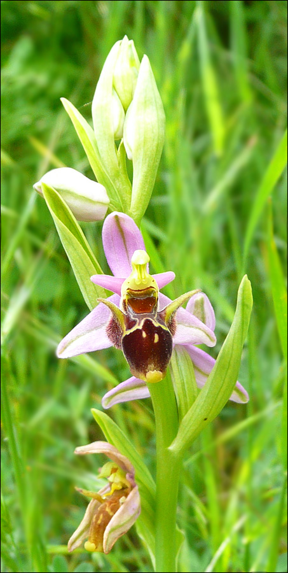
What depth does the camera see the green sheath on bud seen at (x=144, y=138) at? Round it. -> roughly 13 cm
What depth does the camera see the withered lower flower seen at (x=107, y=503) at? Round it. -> roughly 13 cm
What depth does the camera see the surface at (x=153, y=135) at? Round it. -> roughly 13 cm
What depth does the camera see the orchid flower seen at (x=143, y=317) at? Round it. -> roughly 12 cm
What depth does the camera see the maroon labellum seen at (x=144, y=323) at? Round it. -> roughly 12 cm
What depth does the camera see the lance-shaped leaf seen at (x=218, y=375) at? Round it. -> roughly 12 cm
